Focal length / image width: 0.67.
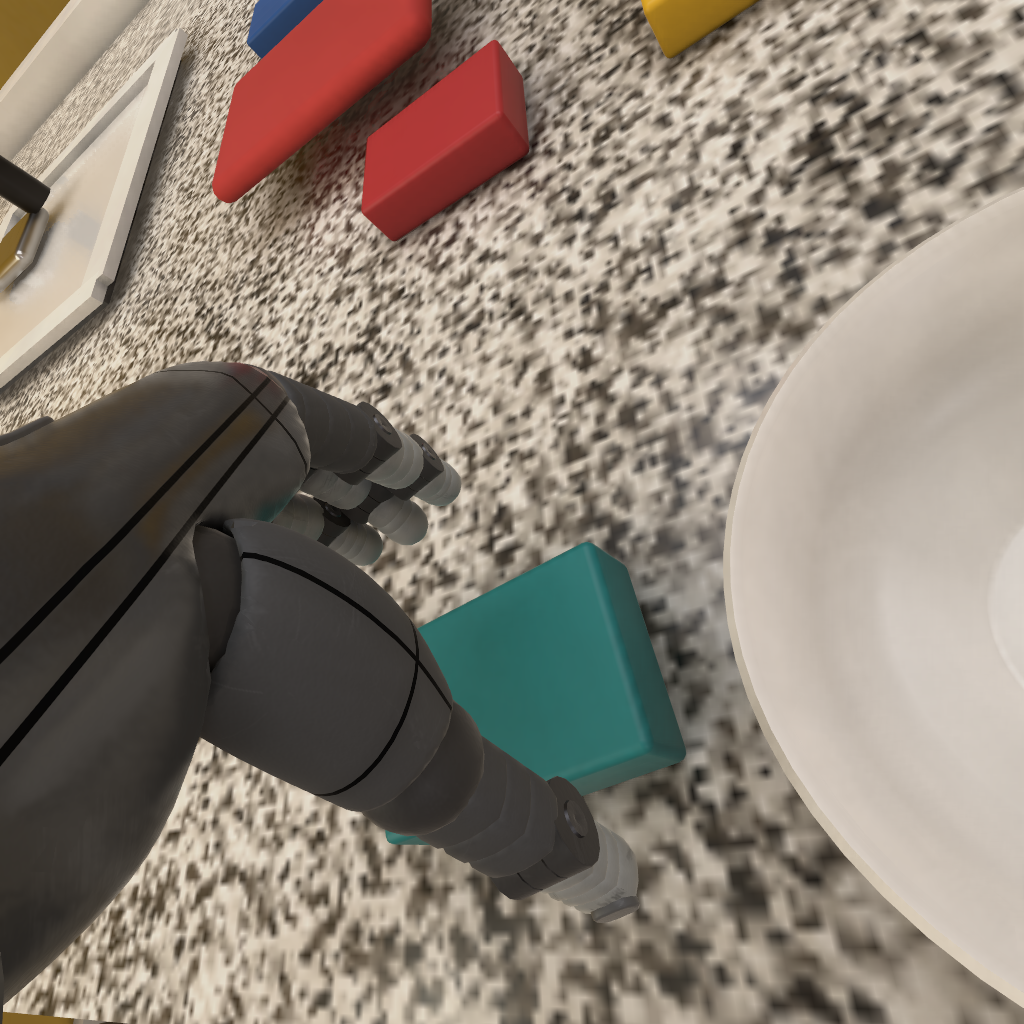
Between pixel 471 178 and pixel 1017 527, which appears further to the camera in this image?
pixel 471 178

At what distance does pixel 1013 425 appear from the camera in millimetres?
160

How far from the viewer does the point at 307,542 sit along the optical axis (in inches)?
3.21

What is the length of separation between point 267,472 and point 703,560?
0.480ft

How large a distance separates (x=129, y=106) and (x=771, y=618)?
984 millimetres

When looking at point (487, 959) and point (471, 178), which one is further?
point (471, 178)

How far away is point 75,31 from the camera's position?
1.102 metres

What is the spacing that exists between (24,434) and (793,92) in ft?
0.906

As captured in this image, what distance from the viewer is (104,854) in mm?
56

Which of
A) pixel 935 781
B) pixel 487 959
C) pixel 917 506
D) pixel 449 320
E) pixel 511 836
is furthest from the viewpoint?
pixel 449 320

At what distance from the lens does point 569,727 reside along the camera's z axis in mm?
184

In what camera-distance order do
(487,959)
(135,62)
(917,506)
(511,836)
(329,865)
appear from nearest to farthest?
(511,836) → (917,506) → (487,959) → (329,865) → (135,62)

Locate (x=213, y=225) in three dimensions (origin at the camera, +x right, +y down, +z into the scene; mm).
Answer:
(-235, -225, 550)

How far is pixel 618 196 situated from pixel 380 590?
0.827 feet

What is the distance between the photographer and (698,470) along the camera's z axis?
0.219 m

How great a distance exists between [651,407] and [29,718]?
0.212 metres

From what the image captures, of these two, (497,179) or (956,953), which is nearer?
(956,953)

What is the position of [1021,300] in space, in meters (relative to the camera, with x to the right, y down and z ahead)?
(0.110, -0.045, 0.150)

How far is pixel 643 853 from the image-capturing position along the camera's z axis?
186mm

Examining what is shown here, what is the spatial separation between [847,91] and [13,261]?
2.915ft

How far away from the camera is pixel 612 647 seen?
0.607ft

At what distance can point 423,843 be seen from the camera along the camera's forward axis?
21.2 cm

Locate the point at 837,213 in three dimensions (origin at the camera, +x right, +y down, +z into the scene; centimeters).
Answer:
(10.5, -9.6, 22.4)
